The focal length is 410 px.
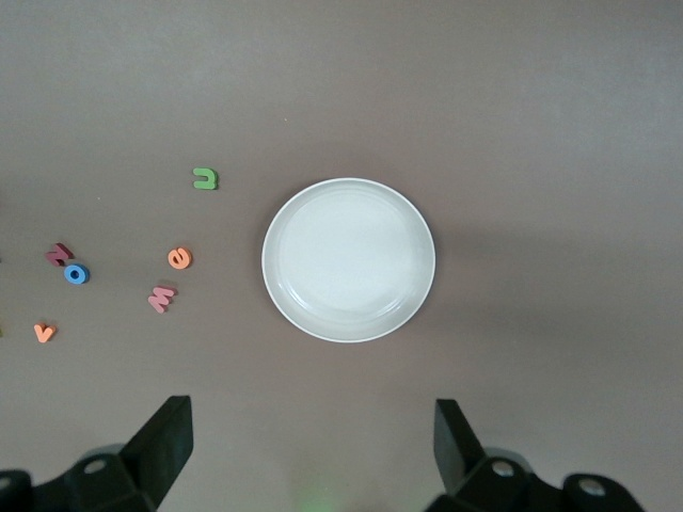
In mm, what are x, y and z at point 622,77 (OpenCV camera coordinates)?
(295, -191, 433)

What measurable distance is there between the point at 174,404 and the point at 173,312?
1.359 feet

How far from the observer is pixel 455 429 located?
0.407 feet

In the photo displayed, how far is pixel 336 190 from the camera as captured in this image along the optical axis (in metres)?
0.461

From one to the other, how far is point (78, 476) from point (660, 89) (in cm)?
57.4

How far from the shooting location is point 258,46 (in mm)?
430

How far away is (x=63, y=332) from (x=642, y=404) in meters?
0.775

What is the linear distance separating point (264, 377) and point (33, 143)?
0.388 meters

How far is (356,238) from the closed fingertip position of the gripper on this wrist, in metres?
0.331

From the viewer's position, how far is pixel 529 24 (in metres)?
0.420

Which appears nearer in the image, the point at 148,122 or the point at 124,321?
the point at 148,122

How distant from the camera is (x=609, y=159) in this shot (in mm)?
458

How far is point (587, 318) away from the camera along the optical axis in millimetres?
515

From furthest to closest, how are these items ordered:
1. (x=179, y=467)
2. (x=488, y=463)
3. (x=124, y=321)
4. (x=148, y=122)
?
(x=124, y=321) > (x=148, y=122) > (x=179, y=467) > (x=488, y=463)

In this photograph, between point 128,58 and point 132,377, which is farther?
point 132,377

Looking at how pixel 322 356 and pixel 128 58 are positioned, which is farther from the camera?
pixel 322 356

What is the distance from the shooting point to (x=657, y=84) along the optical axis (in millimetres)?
435

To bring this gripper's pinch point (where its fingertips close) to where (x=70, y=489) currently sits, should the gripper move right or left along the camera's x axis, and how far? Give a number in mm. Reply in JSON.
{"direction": "left", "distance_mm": 55}

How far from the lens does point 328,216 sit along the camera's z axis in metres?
0.475

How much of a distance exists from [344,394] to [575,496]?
1.582 feet

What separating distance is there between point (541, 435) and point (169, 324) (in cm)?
52.6

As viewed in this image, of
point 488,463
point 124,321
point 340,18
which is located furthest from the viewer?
point 124,321

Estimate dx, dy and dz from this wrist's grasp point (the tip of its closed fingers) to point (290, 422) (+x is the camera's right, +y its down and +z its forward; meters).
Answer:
(-0.063, 0.169, 0.407)

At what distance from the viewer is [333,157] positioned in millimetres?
462

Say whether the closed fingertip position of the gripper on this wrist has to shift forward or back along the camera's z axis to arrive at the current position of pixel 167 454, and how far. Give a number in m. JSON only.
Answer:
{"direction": "back", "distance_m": 0.035}

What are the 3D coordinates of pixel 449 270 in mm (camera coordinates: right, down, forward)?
(127, 15, 499)

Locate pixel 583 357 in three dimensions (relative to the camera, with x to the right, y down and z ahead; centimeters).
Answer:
(31.0, 13.0, 53.1)
